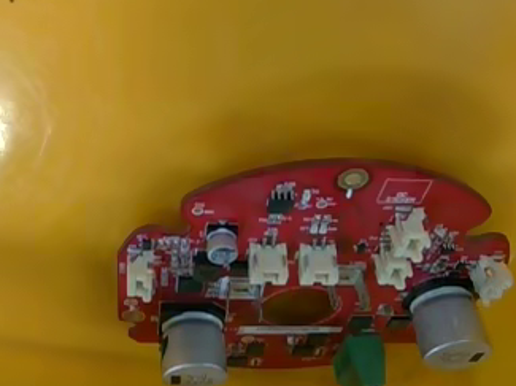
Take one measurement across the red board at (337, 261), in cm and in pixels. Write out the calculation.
Real size ~ 9.0 cm
Edges: (119, 283), (507, 244)
Apparent size = sqrt((507 - 119)**2 + (283 - 244)**2) = 390 px
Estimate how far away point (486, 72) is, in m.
0.12
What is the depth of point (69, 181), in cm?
13.6
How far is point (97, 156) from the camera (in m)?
0.13
